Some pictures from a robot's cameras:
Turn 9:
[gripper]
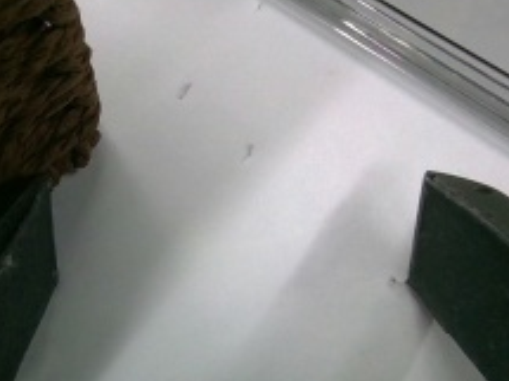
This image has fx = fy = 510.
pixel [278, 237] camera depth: 4.2 in.
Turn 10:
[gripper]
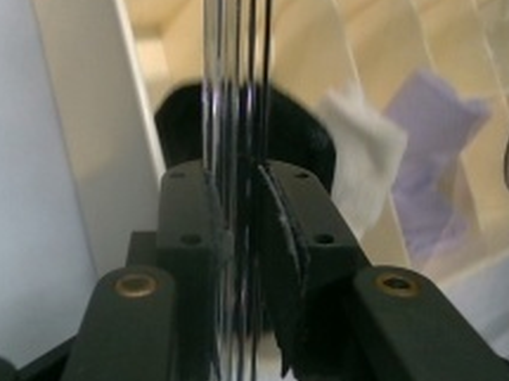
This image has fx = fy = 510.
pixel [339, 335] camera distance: 3.1 in.
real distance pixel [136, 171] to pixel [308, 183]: 1.8 in.
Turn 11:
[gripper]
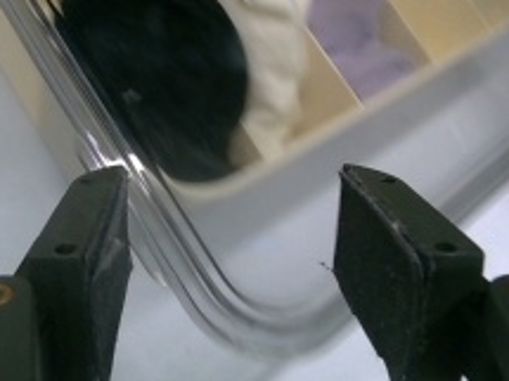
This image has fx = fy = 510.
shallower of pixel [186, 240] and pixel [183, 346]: Pixel [186, 240].
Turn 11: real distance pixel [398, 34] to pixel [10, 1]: 7.3 in.
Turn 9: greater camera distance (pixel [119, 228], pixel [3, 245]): Pixel [119, 228].
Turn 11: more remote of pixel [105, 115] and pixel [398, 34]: Pixel [398, 34].
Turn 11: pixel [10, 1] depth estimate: 5.6 in.
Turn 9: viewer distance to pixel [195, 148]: 4.5 in.
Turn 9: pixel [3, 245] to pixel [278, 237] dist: 2.2 in.
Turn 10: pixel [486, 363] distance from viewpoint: 2.4 in.
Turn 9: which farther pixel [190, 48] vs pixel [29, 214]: Pixel [190, 48].
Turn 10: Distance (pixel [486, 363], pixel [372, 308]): 0.5 in.
